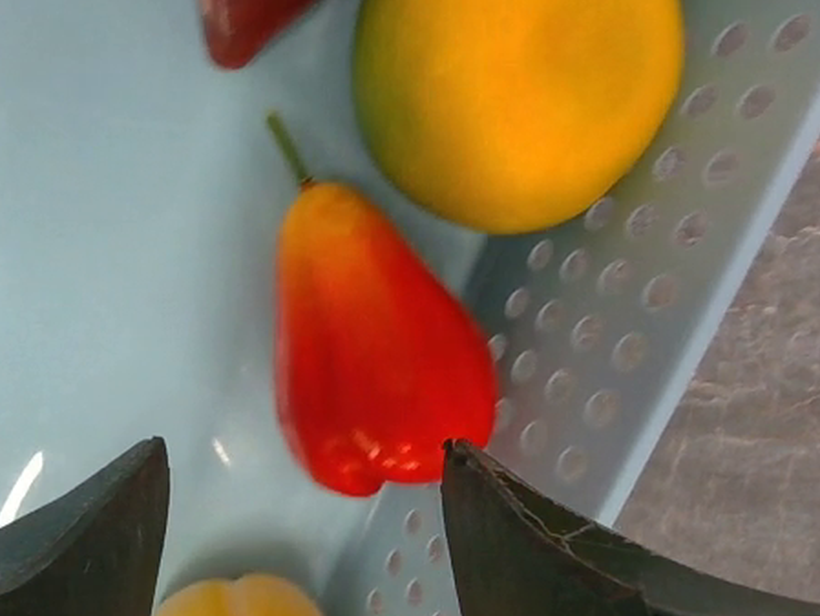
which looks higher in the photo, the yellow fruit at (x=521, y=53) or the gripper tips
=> The yellow fruit at (x=521, y=53) is higher in the photo.
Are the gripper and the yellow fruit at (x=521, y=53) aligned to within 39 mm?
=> No.
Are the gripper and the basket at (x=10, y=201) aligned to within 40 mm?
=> No.
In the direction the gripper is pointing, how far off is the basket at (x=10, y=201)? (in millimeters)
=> Approximately 70 mm.
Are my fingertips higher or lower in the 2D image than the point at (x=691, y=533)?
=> The fingertips are higher in the 2D image.
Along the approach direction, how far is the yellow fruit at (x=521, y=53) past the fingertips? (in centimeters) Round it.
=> Close to 6 cm.
